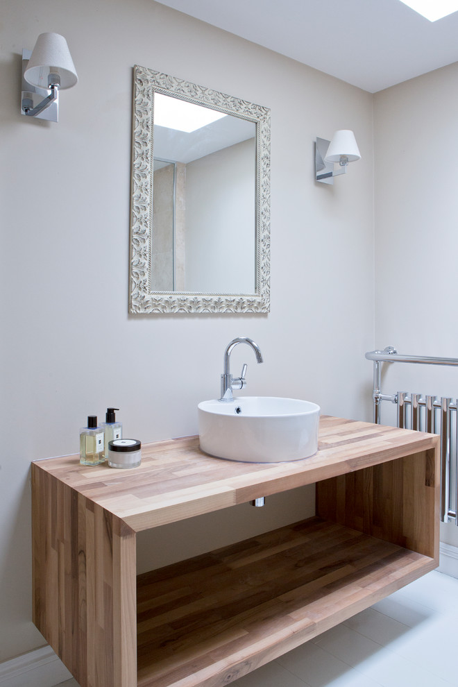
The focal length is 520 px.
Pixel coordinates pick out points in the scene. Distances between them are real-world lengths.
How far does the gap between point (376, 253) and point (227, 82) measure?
1115mm

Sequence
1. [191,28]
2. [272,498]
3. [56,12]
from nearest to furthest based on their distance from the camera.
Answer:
[56,12] < [191,28] < [272,498]

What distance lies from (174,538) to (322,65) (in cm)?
204

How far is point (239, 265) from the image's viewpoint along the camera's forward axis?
202 centimetres

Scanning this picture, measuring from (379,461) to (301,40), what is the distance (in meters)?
1.63

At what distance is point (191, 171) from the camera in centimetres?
187

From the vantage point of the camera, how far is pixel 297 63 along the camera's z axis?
2.23 meters

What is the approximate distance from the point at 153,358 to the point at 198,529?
0.68 metres

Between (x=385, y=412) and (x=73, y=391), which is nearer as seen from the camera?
(x=73, y=391)

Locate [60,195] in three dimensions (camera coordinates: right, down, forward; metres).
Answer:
(-0.51, -0.45, 1.58)

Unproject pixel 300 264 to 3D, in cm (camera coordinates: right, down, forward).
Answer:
(31, -34, 226)

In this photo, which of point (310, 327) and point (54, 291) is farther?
point (310, 327)

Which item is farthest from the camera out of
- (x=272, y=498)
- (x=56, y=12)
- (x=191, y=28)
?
(x=272, y=498)

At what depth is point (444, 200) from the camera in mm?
2330

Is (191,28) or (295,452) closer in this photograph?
(295,452)

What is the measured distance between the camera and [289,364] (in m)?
2.24

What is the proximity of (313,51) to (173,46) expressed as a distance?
0.64 metres

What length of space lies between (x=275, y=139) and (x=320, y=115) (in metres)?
0.34

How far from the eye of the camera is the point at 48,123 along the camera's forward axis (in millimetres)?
1552

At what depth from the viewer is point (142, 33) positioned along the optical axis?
1750 mm

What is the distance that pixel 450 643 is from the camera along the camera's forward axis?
5.83 ft

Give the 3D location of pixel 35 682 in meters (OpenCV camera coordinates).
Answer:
(-0.57, 1.00, 1.54)

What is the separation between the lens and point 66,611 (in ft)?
4.34
